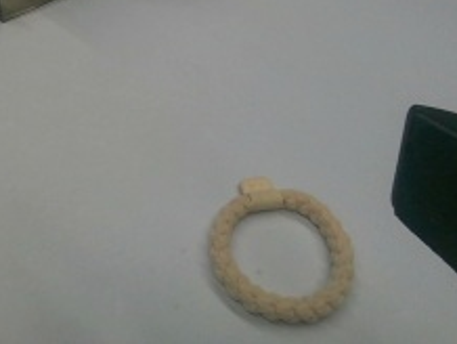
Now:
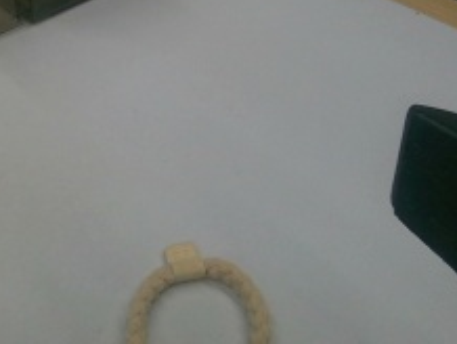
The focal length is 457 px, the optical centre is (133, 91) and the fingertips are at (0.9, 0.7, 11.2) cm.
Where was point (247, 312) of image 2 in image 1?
[327, 238]
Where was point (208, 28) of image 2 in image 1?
out of view
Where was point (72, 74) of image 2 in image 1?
[133, 33]
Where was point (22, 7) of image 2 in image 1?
out of view
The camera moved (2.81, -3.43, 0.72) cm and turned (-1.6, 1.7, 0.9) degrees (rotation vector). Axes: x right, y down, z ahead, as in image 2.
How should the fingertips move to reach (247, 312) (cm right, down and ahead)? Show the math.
Match in image 1: (327, 238)
Lens distortion: small
With the camera's turn undone = (327, 238) rotated by (1.6, -1.7, -0.9) degrees = (312, 219)
Shift in y = 219 − 312 = -93 px
Pixels from centre = 219 − 91 = 128 px
Depth = (focal length × move down − pixels from centre × move ahead) / shift = (457 × (-3.43) − 128 × 0.72) / (-93) = (-1567.51 − 92.16) / (-93) = -1659.67 / (-93) = 17.8 cm
Right of the camera = (x − centre x) × depth / focal length = (247 − 133) × 17.8 / 457 = 4.4 cm
Down from the camera = (y − centre y) × depth / focal length = (312 − 91) × 17.8 / 457 = 8.6 cm
Offset = (right, down, depth) − fingertips = (4.4, 8.6, 17.8) − (0.9, 0.7, 11.2) = (3.5, 7.9, 6.6) cm
Between the fingers? no
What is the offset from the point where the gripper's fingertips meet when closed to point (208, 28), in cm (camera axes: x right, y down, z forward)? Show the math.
Match in image 1: out of view, so can't triangulate
Estimated depth ≈ 32.9 cm
Right of the camera = (x − centre x) × depth / focal length = (208 − 133) × 32.9 / 457 = 5.4 cm
Down from the camera = (y − centre y) × depth / focal length = (28 − 91) × 32.9 / 457 = -4.5 cm
Offset = (right, down, depth) − fingertips = (5.4, -4.5, 32.9) − (0.9, 0.7, 11.2) = (4.5, -5.2, 21.7) cm
Between the fingers? no
